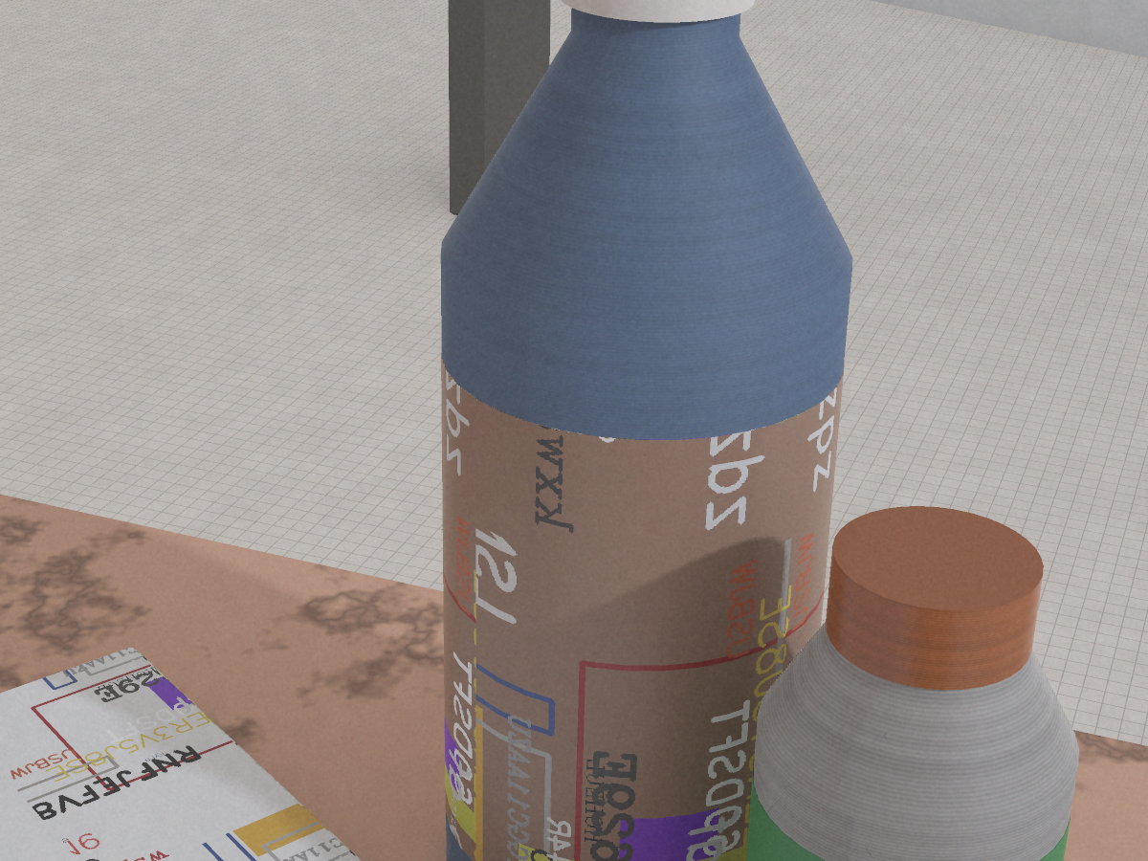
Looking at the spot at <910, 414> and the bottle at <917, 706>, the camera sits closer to the bottle at <917, 706>.
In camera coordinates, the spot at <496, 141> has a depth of 2.78 m.
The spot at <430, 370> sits 2.34 m from the camera.
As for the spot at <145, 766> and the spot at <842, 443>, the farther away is the spot at <842, 443>.
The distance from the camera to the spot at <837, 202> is 2.89 m.
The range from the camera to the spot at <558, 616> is 0.32 m.
